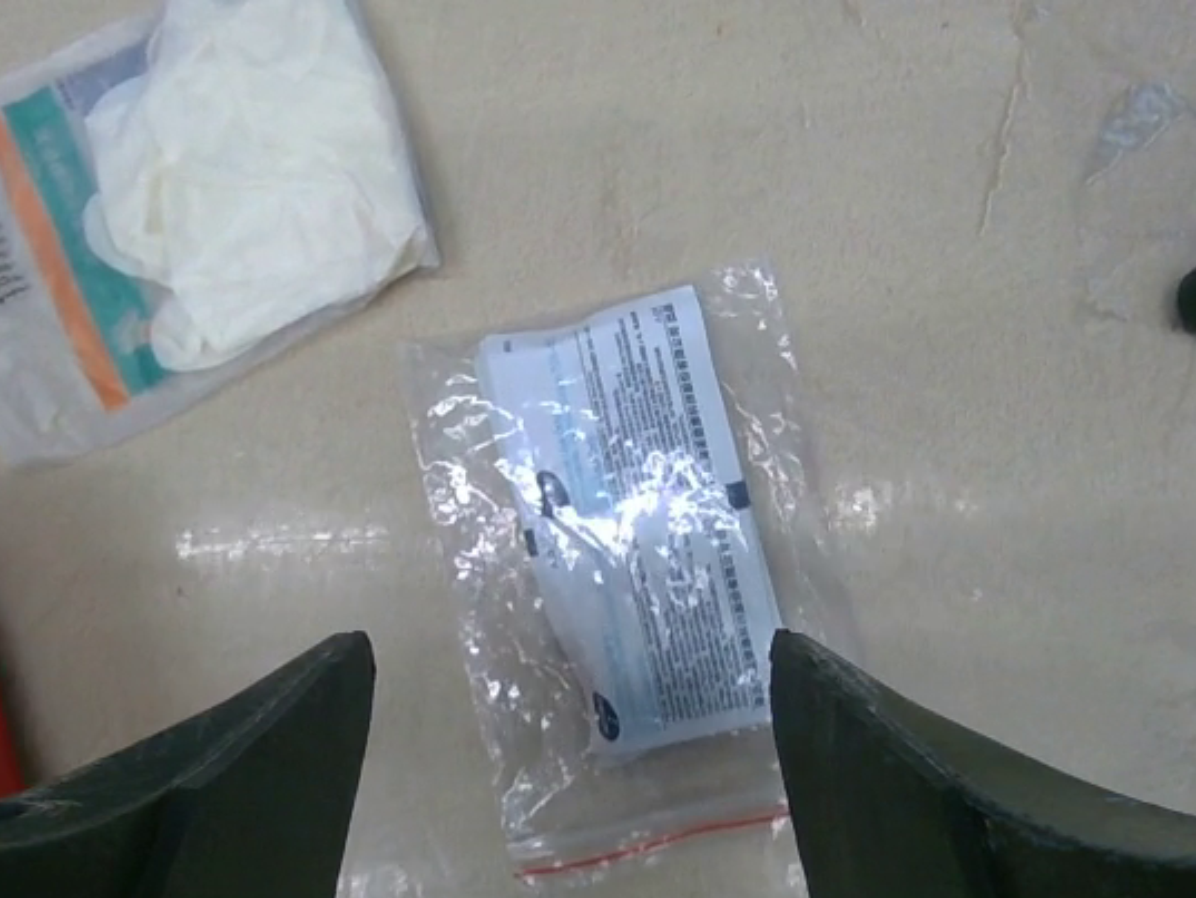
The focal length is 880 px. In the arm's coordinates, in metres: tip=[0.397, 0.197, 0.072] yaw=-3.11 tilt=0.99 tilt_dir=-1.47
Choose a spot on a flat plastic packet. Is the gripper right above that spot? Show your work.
Flat plastic packet: at (181, 201)
Spot straight below the gripper: (591, 653)
Gap right in the image ≈ -0.100 m
Gap up in the image ≈ 0.108 m
Image right, in the arm's axes = (cos(yaw), sin(yaw)) = (cos(-3.11), sin(-3.11)) = (-1.000, -0.032)
Image up, in the arm's axes = (-sin(yaw), cos(yaw)) = (0.032, -1.000)
Move = gap right × image right + gap up × image up = -0.100 × (-1.000, -0.032) + 0.108 × (0.032, -1.000) = (0.103, -0.105) m
Target = tip + move = (0.397, 0.197) + (0.103, -0.105) = (0.500, 0.092) m
Length of the move = √(0.103² + (-0.105)²) = 0.147 m
Lined up (within 0.02 m)? 0.147 ≥ 0.02, so no
